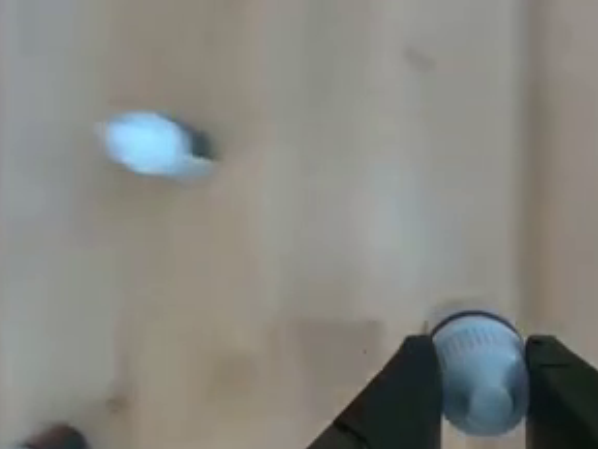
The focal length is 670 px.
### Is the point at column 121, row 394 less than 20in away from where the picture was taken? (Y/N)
Y

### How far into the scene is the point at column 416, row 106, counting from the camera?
Around 8.7in

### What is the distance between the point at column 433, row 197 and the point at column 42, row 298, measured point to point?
Around 5.4in

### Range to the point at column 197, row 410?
Around 9.3in

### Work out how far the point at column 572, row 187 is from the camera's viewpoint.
Around 8.3in

